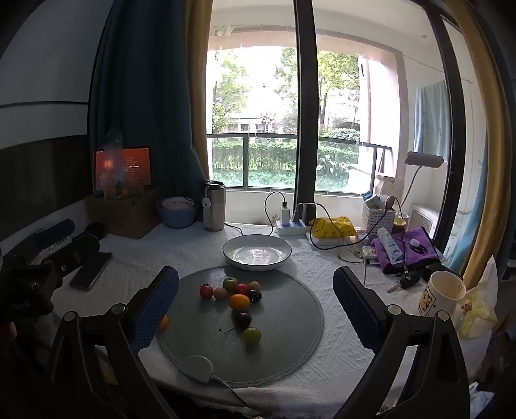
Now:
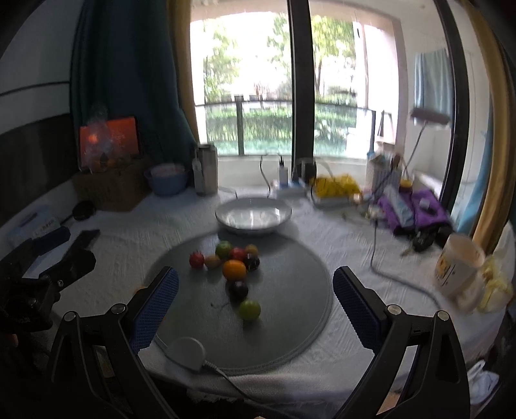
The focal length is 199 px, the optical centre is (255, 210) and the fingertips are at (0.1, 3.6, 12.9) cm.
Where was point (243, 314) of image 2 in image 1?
[246, 338]
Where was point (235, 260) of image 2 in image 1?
[240, 294]
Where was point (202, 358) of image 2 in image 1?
[210, 373]
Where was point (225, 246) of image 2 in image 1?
[232, 281]
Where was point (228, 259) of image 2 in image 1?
[234, 293]
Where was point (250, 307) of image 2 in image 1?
[252, 333]
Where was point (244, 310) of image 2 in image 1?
[247, 336]
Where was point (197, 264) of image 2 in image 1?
[207, 295]
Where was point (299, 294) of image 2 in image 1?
[294, 324]
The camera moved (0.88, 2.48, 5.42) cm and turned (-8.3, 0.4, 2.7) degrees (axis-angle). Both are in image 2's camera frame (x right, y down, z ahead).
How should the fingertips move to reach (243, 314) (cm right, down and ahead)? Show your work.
Match in image 1: (246, 338)
Lens distortion: too large to triangulate
Depth by eye ≈ 22.9 cm
Right of the camera ≈ -1.4 cm
Down from the camera ≈ 13.2 cm
Offset = (right, down, depth) - fingertips = (-1.4, 13.2, 22.9) - (0.1, 3.6, 12.9) = (-1.5, 9.6, 10.0) cm
Would closing now pinch that exact spot? no
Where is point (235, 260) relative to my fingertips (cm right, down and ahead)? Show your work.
Match in image 1: (240, 294)
Lens distortion: small
Corrected for the turn = (240, 294) rotated by (8.3, -0.4, -2.7) degrees = (242, 262)
Parallax in x = 242 - 235 = 7 px, too small to triangulate
Depth by eye ≈ 32.5 cm
Right of the camera = (x - centre x) * depth / focal length = (235 - 255) * 32.5 / 199 = -3.3 cm
Down from the camera = (y - centre y) * depth / focal length = (260 - 210) * 32.5 / 199 = 8.2 cm
Offset = (right, down, depth) - fingertips = (-3.3, 8.2, 32.5) - (0.1, 3.6, 12.9) = (-3.4, 4.6, 19.6) cm
Would closing now pinch that exact spot? no
